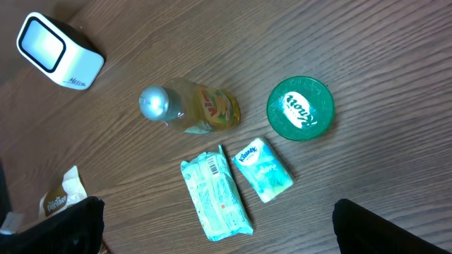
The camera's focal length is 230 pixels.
[request] If the arms must not cross, with one working from the image's left and the other from its right, which object goes to the left arm, the lid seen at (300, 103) or the bottle seen at (196, 109)? Format: JSON
[reply] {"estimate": "the bottle"}
[request] If a cover slid in from the right edge of the image, would the lid be hidden after or before the snack packet seen at (206, 173)? Format: JSON
[reply] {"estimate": "before"}
[request] Would it be incorrect to say the shiny silver cap seen at (159, 99) sits farther from the lens than the snack packet seen at (206, 173)? Format: JSON
[reply] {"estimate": "yes"}
[request] If this were one lens of a stereo pair, which would show the larger disparity between left and right images: the lid or the snack packet seen at (206, 173)? Format: JSON
[reply] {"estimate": "the lid"}
[request] If a lidar swept both from the same distance, which of the lid or the shiny silver cap seen at (159, 99) would it hit with fewer beams? Format: JSON
[reply] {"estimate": "the shiny silver cap"}
